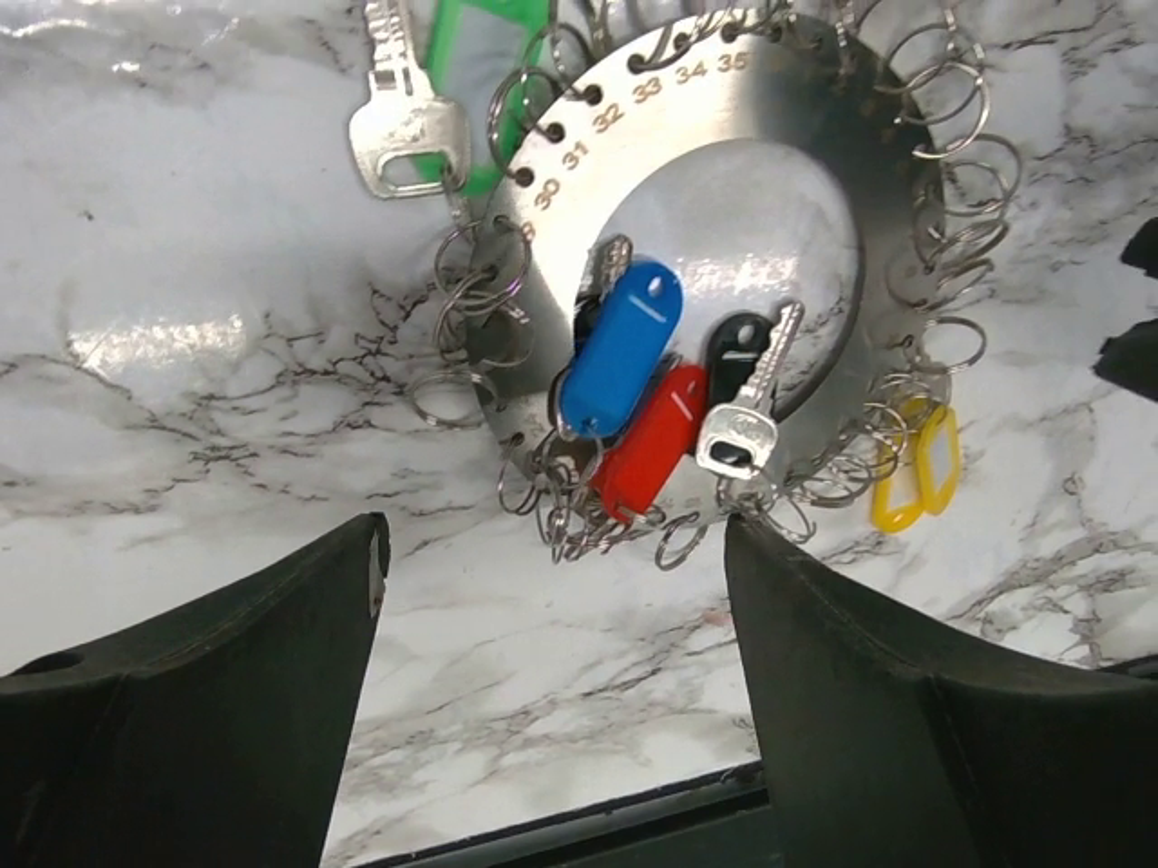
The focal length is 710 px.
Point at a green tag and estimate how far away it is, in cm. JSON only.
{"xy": [480, 37], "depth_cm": 14.8}
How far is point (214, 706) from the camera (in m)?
0.080
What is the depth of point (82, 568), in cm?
18.0
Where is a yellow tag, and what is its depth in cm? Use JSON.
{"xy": [938, 447], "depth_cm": 23.7}
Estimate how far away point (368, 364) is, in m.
0.175
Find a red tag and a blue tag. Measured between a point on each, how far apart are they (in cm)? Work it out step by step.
Red tag: pixel (661, 434), depth ≈ 19.4 cm
Blue tag: pixel (605, 384), depth ≈ 18.3 cm
Difference across the image ≈ 2.0 cm
Depth difference = 19.4 − 18.3 = 1.1 cm
Total distance = √(difference across the image² + depth difference²) = √(2.0² + 1.1²) = 2.3 cm
